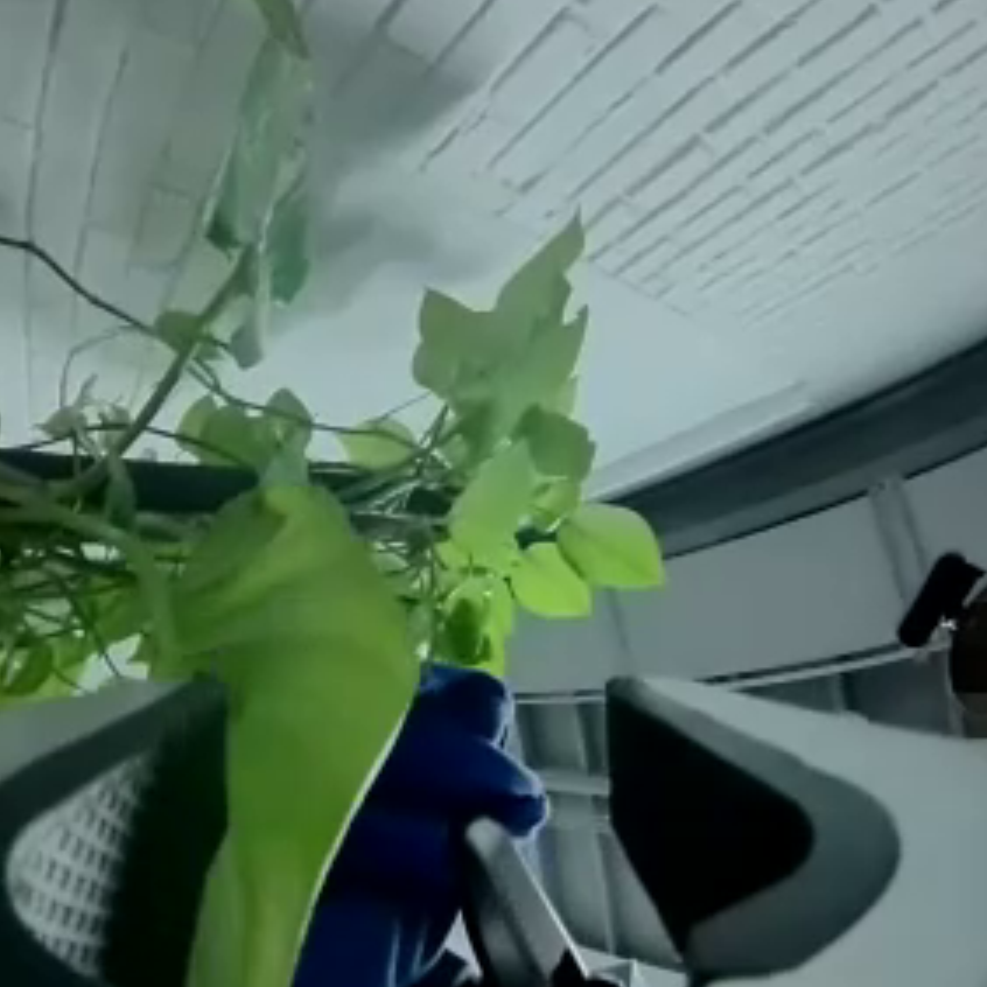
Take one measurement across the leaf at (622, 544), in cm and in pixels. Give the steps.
Real span ≈ 13.0 cm
Endpoints: (561, 544), (656, 544)
Span in pixels = 656 - 561 = 95 px
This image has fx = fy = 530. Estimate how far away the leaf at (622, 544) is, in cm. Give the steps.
Depth = focal length * real span / span in pixels = 530 * 13.0 / 95 = 72.5 cm
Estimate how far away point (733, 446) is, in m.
2.265
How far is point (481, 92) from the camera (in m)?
0.489
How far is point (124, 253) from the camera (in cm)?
60.9
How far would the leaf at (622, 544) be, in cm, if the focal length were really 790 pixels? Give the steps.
Depth = focal length * real span / span in pixels = 790 * 13.0 / 95 = 108.1 cm
